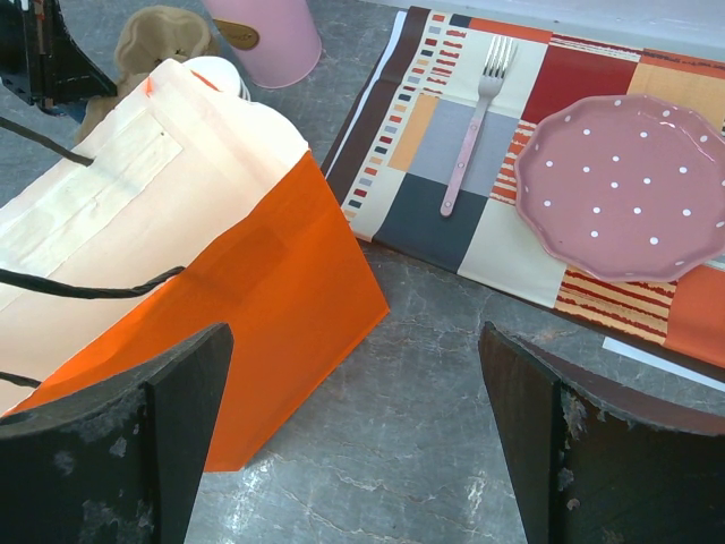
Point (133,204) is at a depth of 0.249 m.
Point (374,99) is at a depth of 0.519 m.
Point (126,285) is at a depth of 0.264 m.
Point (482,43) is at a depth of 0.506 m.
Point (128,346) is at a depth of 0.193 m.
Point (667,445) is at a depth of 0.060 m.
